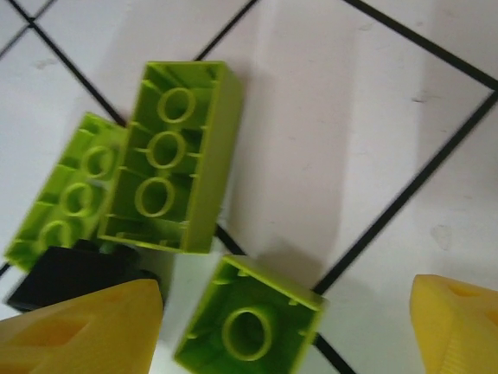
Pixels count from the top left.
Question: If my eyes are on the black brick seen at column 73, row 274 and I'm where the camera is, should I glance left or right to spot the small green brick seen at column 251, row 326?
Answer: right

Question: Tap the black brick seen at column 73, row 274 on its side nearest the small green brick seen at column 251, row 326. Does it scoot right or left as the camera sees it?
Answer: left

